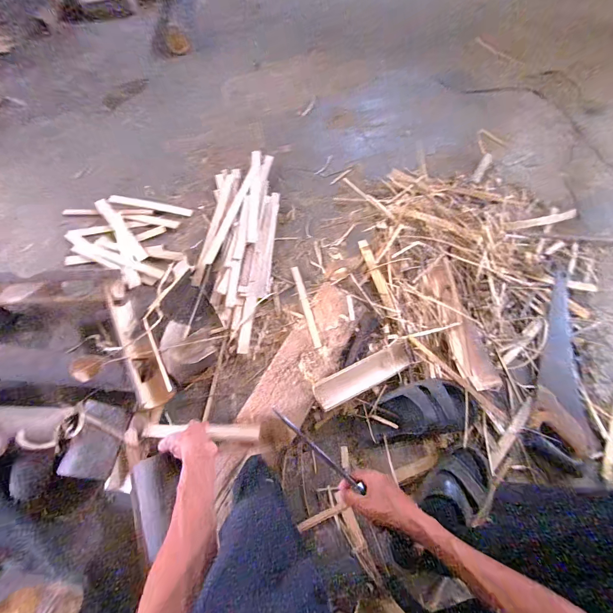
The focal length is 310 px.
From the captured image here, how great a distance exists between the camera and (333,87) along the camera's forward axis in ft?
3.677

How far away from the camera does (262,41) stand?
111.2 centimetres

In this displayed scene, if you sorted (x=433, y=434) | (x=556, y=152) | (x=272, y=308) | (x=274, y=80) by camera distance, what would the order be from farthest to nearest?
(x=274, y=80), (x=556, y=152), (x=272, y=308), (x=433, y=434)

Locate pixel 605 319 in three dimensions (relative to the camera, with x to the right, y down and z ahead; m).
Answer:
(0.742, 0.033, 0.769)

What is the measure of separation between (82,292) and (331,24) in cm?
119.4

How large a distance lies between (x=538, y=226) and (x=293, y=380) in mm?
786

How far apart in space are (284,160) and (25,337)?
810 millimetres

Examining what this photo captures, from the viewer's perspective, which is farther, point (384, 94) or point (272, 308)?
point (384, 94)

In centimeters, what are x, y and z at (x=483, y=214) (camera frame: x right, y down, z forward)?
(46.9, -24.3, 82.2)

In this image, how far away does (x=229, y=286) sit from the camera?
0.735m

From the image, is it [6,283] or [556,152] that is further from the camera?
[556,152]

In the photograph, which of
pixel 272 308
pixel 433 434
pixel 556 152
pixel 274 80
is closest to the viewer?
pixel 433 434

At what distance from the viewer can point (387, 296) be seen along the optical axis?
2.474ft

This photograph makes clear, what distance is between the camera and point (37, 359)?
0.670 m

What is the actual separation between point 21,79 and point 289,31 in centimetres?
93.9

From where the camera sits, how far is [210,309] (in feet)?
2.459

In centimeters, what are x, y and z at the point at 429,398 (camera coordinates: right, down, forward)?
(25.7, 19.1, 64.8)

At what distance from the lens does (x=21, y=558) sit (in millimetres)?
517

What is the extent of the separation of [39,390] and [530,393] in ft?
3.488

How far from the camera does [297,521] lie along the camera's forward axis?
0.573m

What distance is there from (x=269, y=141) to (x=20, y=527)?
1176 millimetres

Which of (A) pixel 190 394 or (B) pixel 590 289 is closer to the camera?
(A) pixel 190 394

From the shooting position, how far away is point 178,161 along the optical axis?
3.169 feet
